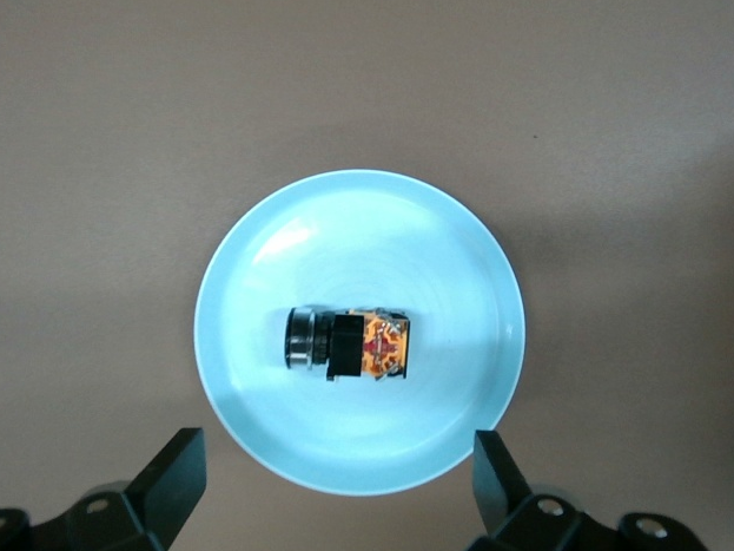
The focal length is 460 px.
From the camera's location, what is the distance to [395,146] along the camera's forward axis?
0.268 m

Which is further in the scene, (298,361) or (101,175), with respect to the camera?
(101,175)

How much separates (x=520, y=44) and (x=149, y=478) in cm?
27.7

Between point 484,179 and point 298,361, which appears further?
point 484,179

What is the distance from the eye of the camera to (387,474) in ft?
0.889

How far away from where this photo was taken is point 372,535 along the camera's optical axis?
0.287 metres

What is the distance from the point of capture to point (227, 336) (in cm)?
26.8

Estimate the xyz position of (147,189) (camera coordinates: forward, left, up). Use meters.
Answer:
(0.271, 0.130, 0.051)

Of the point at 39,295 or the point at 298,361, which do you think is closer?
the point at 298,361

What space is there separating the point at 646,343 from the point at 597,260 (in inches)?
2.38

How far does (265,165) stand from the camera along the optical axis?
27.0 centimetres

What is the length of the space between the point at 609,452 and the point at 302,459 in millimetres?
191

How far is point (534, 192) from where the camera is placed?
0.269m

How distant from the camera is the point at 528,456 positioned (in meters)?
0.282

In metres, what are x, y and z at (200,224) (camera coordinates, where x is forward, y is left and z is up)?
(0.273, 0.099, 0.030)

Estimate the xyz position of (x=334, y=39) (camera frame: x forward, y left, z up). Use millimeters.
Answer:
(263, 19, 135)

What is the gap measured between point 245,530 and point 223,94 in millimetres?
269

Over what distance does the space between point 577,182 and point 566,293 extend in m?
0.066

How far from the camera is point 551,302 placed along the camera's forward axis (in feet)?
0.901

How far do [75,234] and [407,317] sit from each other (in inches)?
8.04

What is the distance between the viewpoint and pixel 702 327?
27.5cm
